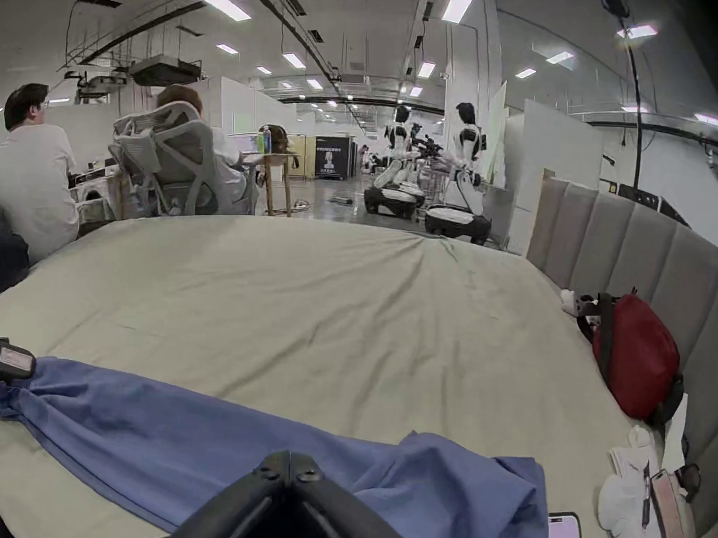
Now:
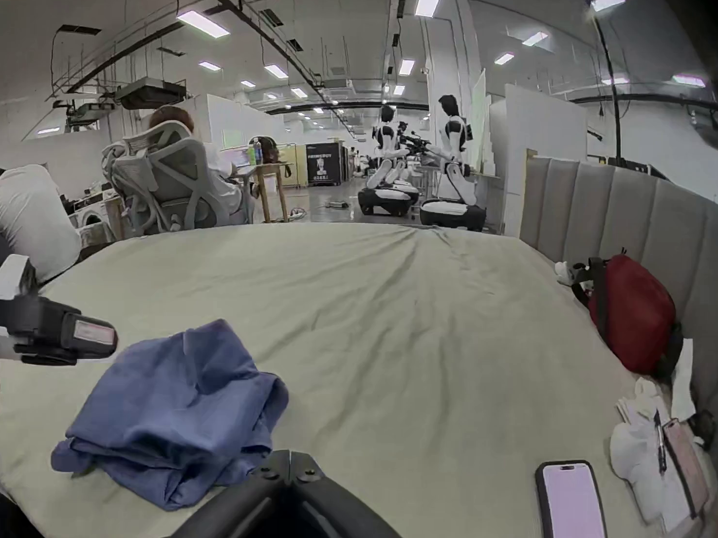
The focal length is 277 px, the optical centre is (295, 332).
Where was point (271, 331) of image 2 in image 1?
[266, 343]
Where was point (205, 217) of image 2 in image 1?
[206, 202]
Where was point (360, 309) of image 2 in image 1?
[362, 325]
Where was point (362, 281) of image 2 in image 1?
[365, 293]
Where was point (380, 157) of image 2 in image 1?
[390, 157]
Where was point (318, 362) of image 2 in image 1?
[314, 384]
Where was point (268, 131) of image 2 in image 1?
[279, 120]
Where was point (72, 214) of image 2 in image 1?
[73, 188]
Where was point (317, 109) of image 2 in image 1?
[331, 102]
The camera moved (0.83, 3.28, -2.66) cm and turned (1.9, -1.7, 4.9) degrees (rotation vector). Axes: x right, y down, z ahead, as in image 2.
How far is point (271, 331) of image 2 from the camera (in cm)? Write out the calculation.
In image 1: (266, 343)
Lens distortion: small
Corrected for the turn = (266, 343) rotated by (-1.9, 1.7, -4.9) degrees = (276, 354)
Disparity in y = 354 - 331 = 23 px
Pixels from centre = 354 - 332 = 22 px
Depth = (focal length × move down - pixels from centre × move ahead) / disparity = (277 × 3.28 - 22 × (-2.66)) / 23 = (908.56 - (-58.52)) / 23 = 967.08 / 23 = 42.0 cm
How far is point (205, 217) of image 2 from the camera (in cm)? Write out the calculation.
In image 1: (206, 202)
Lens distortion: too large to triangulate
Depth ≈ 133.9 cm
